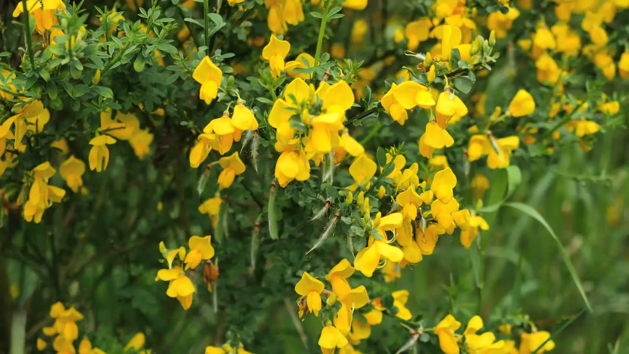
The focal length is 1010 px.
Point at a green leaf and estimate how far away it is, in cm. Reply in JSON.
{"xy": [558, 244], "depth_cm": 57.8}
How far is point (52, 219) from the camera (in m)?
0.621
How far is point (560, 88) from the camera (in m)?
0.614
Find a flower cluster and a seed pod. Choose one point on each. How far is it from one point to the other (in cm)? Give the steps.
Flower cluster: at (184, 266), depth ≈ 53.9 cm
Seed pod: at (272, 213), depth ≈ 49.6 cm
Offset across the image ≈ 5.7 cm
Depth offset = 53.9 − 49.6 = 4.3 cm
Total distance = √(offset across the image² + depth offset²) = √(5.7² + 4.3²) = 7.1 cm
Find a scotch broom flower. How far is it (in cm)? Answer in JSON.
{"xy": [208, 79], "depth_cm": 46.8}
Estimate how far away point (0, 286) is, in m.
0.636
